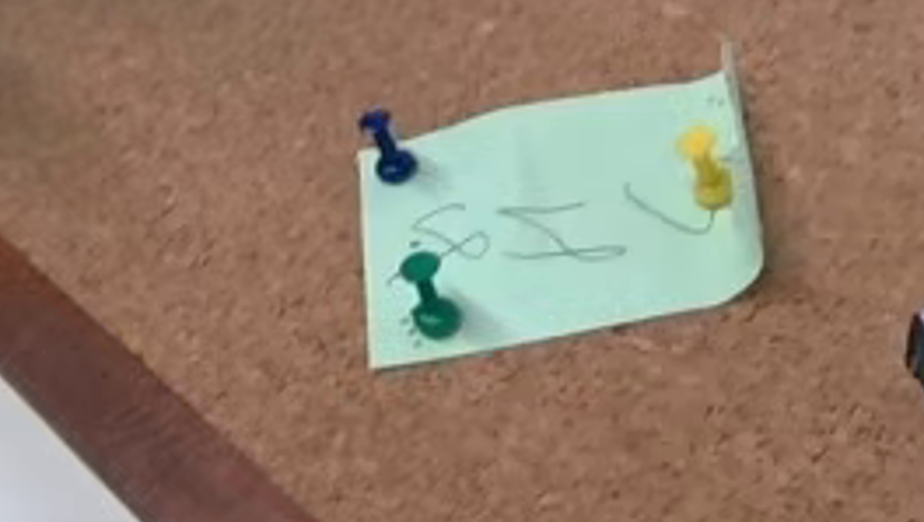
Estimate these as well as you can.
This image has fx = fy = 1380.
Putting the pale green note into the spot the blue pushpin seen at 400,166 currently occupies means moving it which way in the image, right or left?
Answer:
left
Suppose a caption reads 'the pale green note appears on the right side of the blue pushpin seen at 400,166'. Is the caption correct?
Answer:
yes
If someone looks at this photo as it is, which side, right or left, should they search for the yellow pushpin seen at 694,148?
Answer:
right
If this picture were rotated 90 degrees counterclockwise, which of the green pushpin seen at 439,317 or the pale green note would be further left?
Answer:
the pale green note
